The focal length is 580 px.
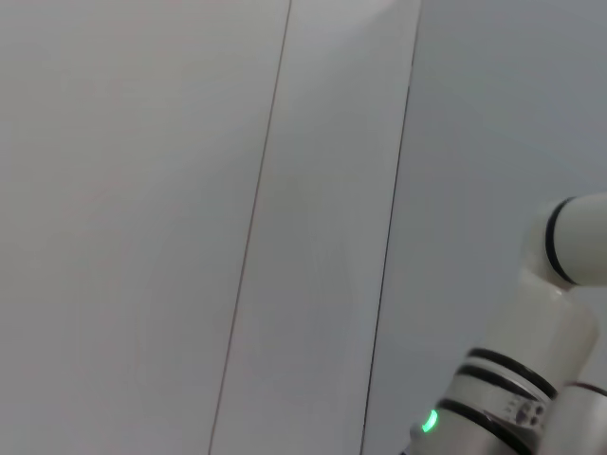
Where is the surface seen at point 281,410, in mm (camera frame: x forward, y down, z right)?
(738, 230, -20)

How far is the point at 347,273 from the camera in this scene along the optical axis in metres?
0.888

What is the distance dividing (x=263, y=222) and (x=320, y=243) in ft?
0.463

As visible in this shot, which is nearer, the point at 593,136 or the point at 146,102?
the point at 146,102

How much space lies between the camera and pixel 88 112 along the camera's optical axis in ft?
1.608

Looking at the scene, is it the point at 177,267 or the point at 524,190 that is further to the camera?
the point at 524,190

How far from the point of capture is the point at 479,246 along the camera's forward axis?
36.88 inches

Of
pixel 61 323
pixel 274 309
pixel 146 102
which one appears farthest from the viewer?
pixel 274 309

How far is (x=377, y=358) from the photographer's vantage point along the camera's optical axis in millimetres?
959

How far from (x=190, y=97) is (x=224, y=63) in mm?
70

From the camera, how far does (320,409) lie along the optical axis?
82.0 centimetres

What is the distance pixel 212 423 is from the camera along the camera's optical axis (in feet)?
2.052

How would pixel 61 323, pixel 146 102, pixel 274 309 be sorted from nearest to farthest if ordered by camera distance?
pixel 61 323, pixel 146 102, pixel 274 309

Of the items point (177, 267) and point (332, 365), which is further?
point (332, 365)

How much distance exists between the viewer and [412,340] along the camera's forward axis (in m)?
0.943

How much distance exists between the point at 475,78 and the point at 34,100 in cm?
78.5

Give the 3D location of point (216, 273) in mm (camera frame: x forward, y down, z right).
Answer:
(629, 47, -88)

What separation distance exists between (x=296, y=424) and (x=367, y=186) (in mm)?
388

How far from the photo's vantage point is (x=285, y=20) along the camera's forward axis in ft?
2.413

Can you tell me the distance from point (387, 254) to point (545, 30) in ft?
1.519

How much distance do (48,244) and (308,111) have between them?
16.73 inches

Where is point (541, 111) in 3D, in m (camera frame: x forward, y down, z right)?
(0.953, -0.195, 0.399)

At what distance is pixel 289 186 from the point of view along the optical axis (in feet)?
2.459
